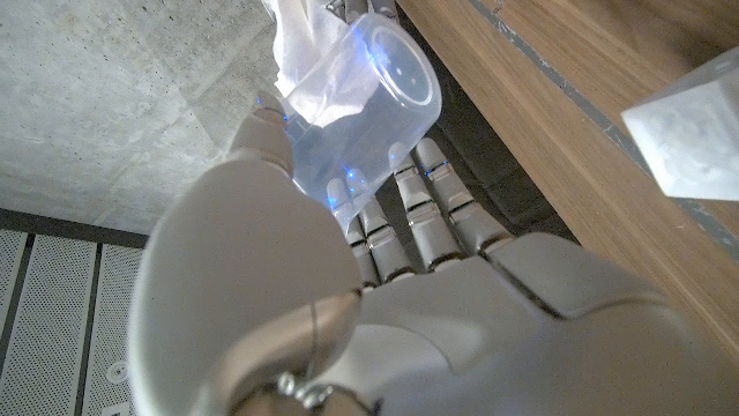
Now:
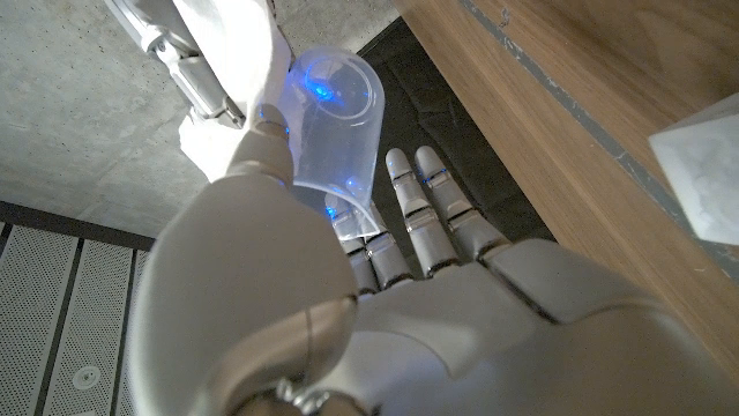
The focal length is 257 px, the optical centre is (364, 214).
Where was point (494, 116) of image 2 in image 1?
[492, 96]
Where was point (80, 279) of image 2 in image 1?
[102, 281]
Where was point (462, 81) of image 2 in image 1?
[459, 63]
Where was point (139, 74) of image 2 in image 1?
[142, 79]
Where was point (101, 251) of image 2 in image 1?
[119, 254]
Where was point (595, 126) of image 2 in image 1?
[584, 102]
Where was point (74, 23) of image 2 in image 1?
[78, 34]
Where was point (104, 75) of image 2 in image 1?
[110, 83]
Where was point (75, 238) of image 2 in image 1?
[94, 243]
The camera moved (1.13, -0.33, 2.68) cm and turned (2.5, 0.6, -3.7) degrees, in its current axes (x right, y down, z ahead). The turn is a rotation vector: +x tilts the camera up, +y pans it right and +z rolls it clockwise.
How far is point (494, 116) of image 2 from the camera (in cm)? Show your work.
In image 1: (492, 96)
Lens distortion: small, but non-square pixels can throw off triangulation
Depth by eye ≈ 45.0 cm
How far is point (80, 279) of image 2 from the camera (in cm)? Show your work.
In image 1: (102, 281)
Lens distortion: small
Corrected for the turn = (102, 281) rotated by (-2.5, -0.6, 3.7) degrees = (89, 276)
Shift in x = 89 − 80 = 9 px, too small to triangulate
Depth by eye ≈ 99.1 cm
